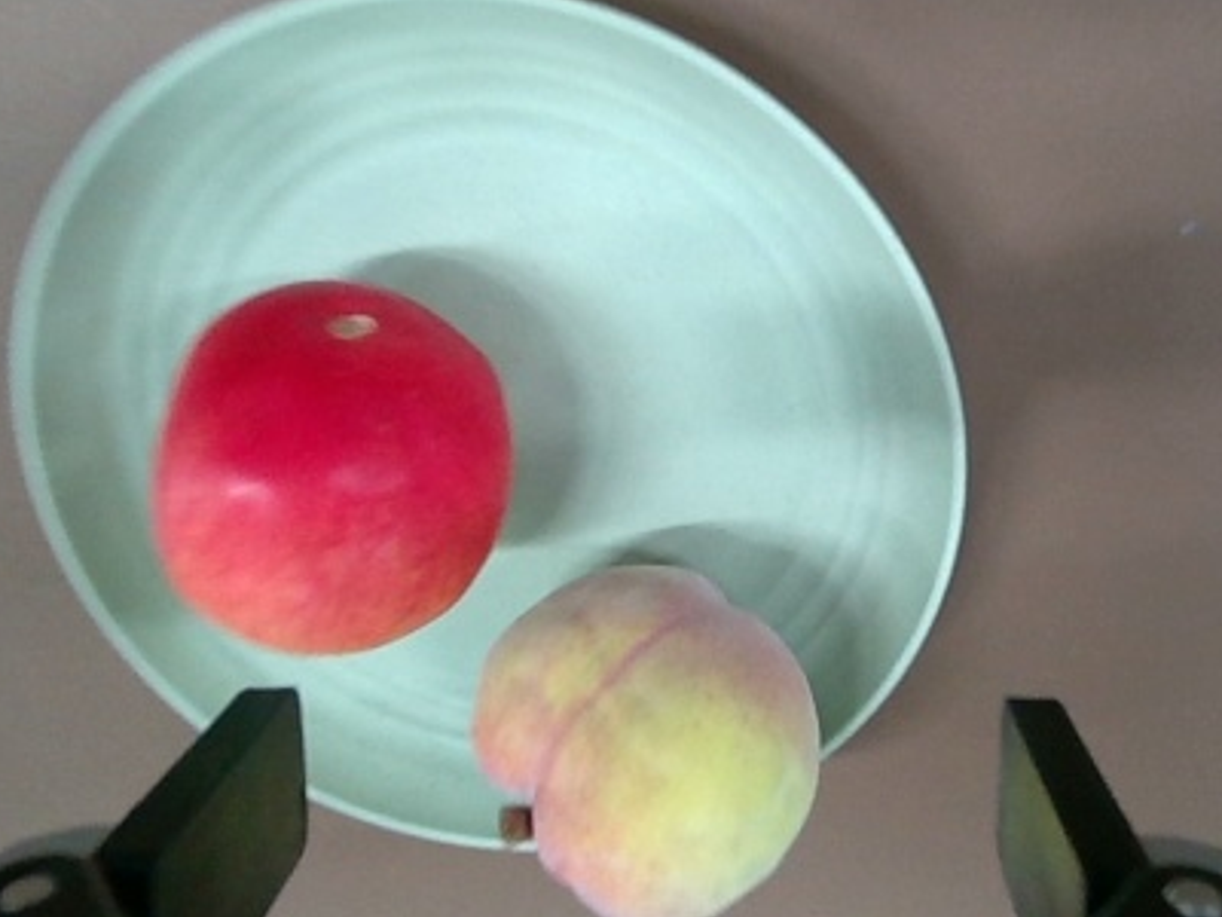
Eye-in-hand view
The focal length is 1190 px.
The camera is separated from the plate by eleven inches.
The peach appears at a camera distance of nine inches.
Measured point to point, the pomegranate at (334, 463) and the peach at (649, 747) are three inches apart.
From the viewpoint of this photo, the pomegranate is nine inches away.
